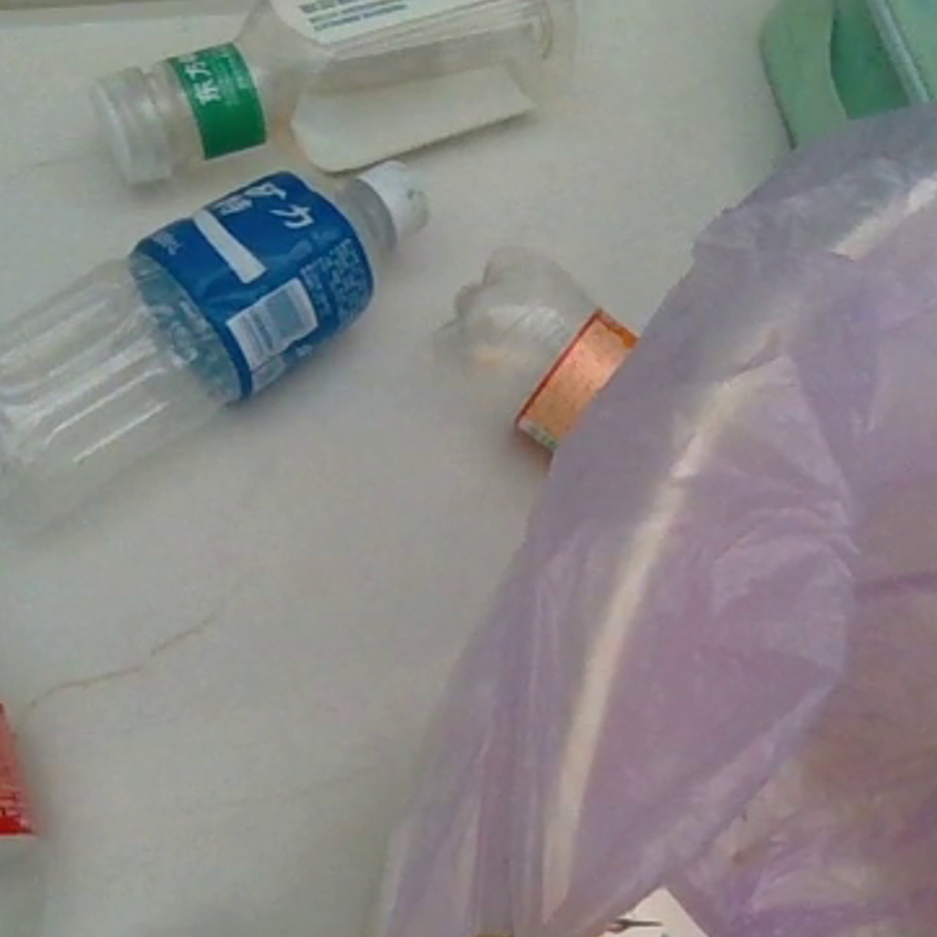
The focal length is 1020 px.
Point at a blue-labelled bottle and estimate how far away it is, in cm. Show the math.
Position in the image: (182, 330)
Opposite edges: (136, 246), (228, 403)
Apparent size = √((228 - 136)² + (403 - 246)²) = 182 px
Real size ≈ 6.3 cm
Depth = focal length · real size / apparent size = 1020 · 6.3 / 182 = 35.3 cm
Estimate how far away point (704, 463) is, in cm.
9.6
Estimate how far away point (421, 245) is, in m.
0.46
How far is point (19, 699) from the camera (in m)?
0.36
